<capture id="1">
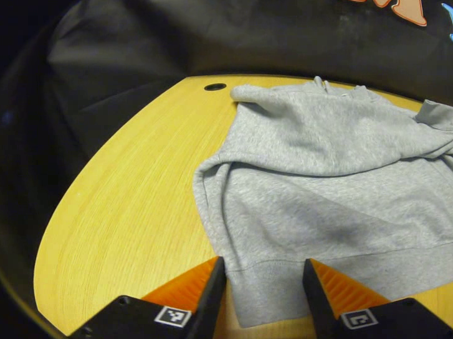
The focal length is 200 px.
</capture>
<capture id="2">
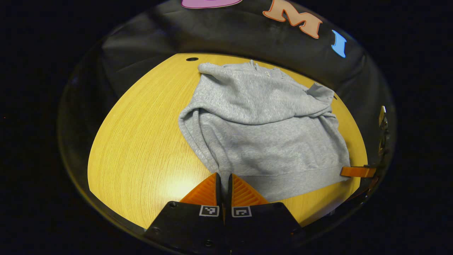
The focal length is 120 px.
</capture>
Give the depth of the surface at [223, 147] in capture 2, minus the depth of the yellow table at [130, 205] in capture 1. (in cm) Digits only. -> -3.7
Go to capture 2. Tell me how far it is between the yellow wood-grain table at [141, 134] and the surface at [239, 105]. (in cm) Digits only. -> 19.4
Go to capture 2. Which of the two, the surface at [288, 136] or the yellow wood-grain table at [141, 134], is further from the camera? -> surface at [288, 136]
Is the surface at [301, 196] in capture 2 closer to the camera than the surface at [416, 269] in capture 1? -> No.
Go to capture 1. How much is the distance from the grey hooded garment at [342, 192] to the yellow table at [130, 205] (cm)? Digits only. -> 22.7
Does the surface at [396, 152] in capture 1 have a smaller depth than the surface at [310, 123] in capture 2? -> Yes.
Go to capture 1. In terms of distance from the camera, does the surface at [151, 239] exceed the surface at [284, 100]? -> No.
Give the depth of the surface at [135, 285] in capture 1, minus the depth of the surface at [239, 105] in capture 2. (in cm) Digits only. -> -7.3
